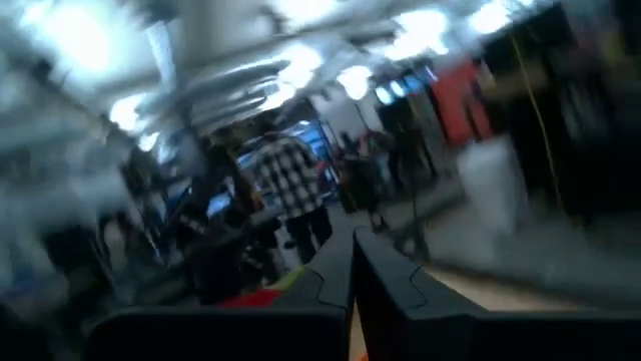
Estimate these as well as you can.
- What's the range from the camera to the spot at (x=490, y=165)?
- 102.5 inches
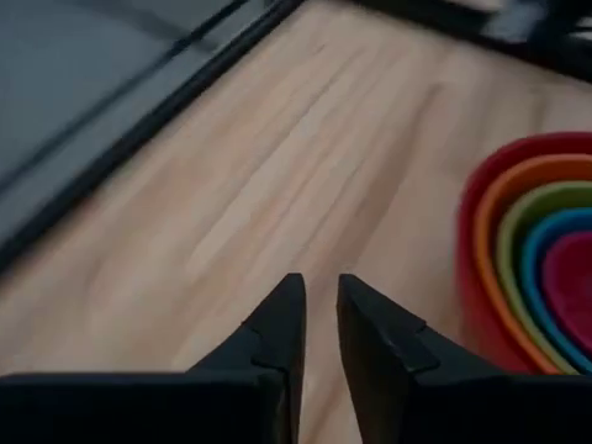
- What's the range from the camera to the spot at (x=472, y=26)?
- 24.3 inches
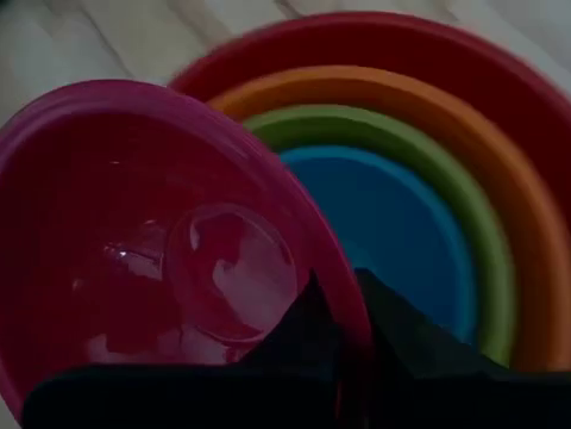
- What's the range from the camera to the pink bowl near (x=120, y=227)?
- 5.2 inches
